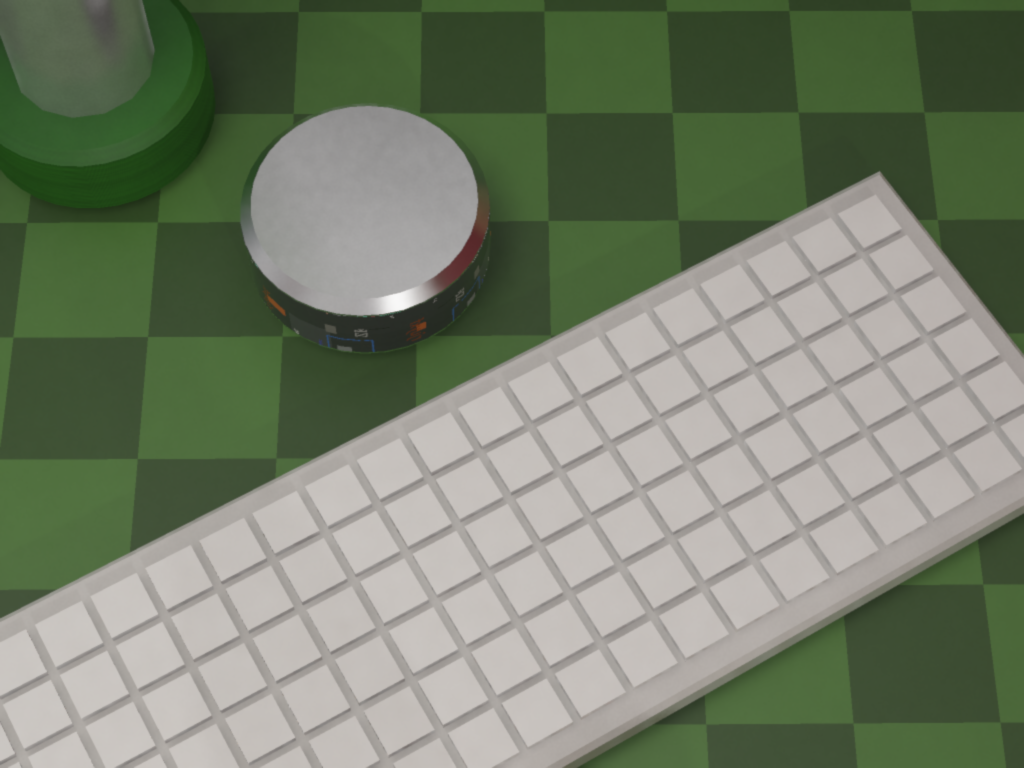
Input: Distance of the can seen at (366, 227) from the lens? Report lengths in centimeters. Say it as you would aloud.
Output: Sixty-seven centimetres
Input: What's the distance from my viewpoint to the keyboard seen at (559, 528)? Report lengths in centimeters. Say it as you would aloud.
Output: Sixty-four centimetres
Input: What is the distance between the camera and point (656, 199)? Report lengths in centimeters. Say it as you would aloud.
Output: Seventy-one centimetres
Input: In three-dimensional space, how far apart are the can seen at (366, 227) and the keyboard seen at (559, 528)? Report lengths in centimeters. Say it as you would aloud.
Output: Twelve centimetres
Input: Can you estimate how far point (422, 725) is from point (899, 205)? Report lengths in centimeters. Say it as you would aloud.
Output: Twenty-five centimetres
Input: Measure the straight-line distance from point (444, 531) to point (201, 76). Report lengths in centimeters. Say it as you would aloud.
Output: Nineteen centimetres
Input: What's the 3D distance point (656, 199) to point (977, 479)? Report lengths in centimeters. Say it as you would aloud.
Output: Sixteen centimetres
